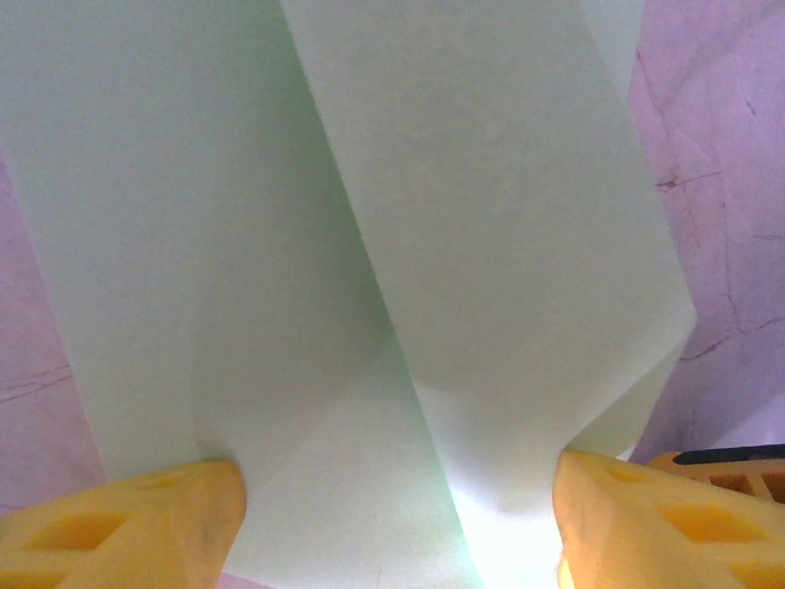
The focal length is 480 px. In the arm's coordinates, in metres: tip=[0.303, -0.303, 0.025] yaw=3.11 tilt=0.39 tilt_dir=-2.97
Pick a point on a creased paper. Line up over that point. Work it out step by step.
Creased paper: at (429, 246)
Going straight down, the gripper lands at: (378, 459)
Offset right in the picture: about 0.010 m
Offset up in the picture: about 0.044 m
Picture right, in the arm's axes = (cos(yaw), sin(yaw)) = (cos(3.11), sin(3.11)) = (-1.000, 0.032)
Picture up, in the arm's axes = (-sin(yaw), cos(yaw)) = (-0.032, -1.000)
Move = offset right * picture right + offset up * picture up = 0.010 * (-1.000, 0.032) + 0.044 * (-0.032, -1.000) = (-0.011, -0.044) m
Target = tip + move = (0.303, -0.303) + (-0.011, -0.044) = (0.292, -0.347) m
Length of the move = sqrt((-0.011)^2 + (-0.044)^2) = 0.045 m
Already lined up (within 0.02 m)? 0.045 >= 0.02, so no
